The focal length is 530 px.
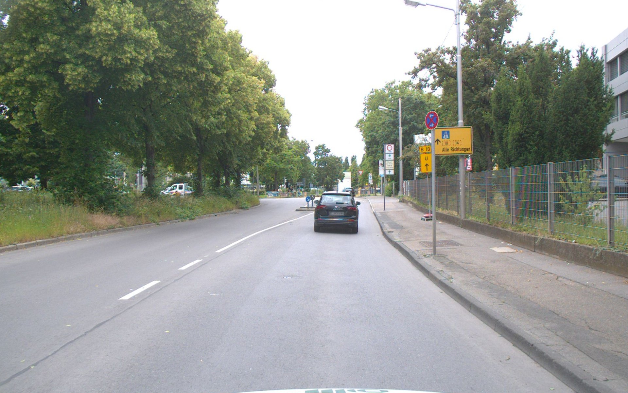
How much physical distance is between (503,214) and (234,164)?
98.0ft

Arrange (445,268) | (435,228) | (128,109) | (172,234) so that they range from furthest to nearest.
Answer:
(128,109), (435,228), (172,234), (445,268)

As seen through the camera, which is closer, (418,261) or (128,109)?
(418,261)

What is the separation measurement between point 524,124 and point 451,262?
562cm

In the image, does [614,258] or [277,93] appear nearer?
[614,258]

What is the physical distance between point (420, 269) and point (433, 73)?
13582 millimetres

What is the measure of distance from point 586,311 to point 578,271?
3.04 metres

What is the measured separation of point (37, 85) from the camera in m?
18.1

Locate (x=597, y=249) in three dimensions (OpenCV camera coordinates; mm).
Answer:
(4922, 948, 9328)

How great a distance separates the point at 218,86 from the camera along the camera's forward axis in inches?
875

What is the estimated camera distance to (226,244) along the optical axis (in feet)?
50.9

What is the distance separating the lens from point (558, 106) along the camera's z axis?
13946mm

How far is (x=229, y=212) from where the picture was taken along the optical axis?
120 ft

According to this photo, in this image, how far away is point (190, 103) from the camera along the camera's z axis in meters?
29.3

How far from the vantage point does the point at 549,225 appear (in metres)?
12.0

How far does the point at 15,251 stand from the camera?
13.0m

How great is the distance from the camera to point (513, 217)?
47.5 feet

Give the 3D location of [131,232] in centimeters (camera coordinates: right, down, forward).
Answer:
(-707, 140, 1993)

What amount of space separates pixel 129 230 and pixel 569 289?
16.7m

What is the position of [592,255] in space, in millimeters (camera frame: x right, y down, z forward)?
(4954, 1083, 9585)

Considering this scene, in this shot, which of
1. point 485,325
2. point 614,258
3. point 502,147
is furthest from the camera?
point 502,147

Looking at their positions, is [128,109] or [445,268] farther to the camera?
[128,109]

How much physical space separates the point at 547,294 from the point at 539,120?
8.74 m
